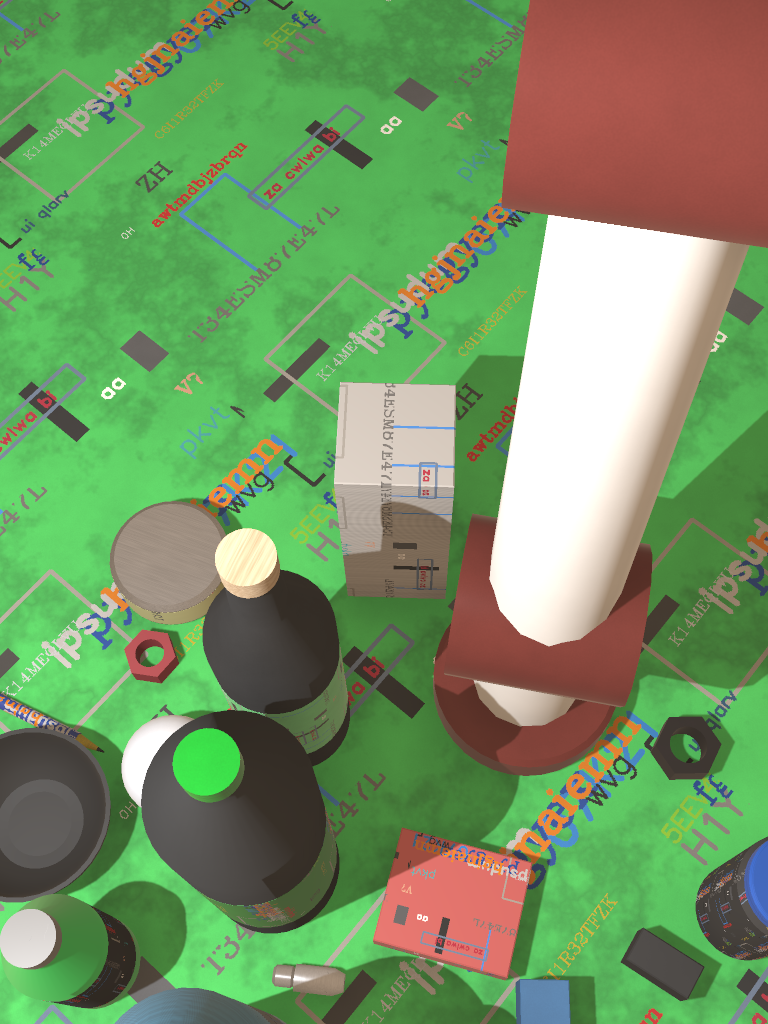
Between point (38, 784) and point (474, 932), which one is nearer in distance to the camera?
point (474, 932)

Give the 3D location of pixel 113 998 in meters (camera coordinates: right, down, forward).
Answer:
(-0.170, 0.305, 0.802)

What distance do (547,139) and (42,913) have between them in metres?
0.500

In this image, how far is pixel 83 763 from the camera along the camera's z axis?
2.804 feet

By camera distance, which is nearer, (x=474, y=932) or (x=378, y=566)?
(x=474, y=932)

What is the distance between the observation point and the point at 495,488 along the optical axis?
95.8 cm

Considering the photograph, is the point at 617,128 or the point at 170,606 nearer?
the point at 617,128

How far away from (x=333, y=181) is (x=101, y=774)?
0.529 metres

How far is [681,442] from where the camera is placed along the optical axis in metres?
0.970

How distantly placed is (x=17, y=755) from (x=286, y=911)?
0.761ft

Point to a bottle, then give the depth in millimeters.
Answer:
(243, 819), 593 millimeters

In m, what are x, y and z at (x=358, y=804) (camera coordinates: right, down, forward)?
(-0.017, 0.198, 0.865)

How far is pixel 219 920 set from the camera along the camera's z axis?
0.837 metres

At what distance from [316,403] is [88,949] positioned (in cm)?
44.3

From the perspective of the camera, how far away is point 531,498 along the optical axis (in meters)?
0.592

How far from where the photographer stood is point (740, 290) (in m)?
1.024

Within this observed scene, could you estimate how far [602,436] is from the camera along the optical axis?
52.6 cm

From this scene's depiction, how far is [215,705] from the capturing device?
0.895m
